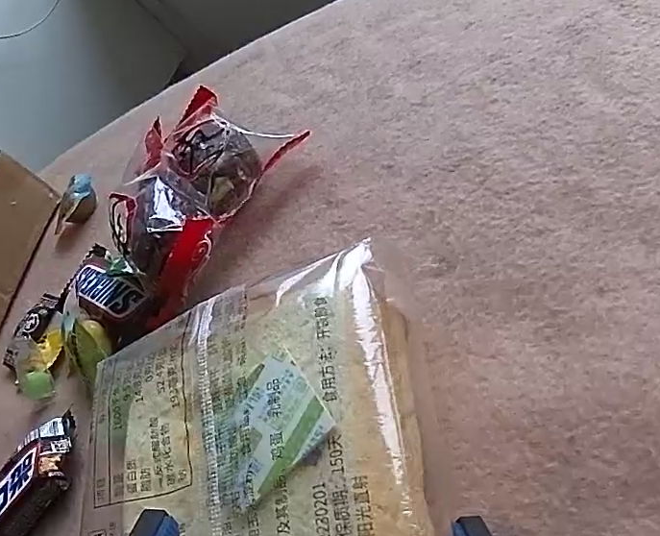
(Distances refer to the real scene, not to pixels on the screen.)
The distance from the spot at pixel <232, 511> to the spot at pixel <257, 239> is 0.132 m.
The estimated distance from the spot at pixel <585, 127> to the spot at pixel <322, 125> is 0.118 m.
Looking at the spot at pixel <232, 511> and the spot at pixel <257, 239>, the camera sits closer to the spot at pixel <232, 511>.
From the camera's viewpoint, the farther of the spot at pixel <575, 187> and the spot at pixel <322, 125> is the spot at pixel <322, 125>.
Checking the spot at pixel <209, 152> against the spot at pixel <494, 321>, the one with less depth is the spot at pixel <494, 321>.
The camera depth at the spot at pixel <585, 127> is 0.167 m.
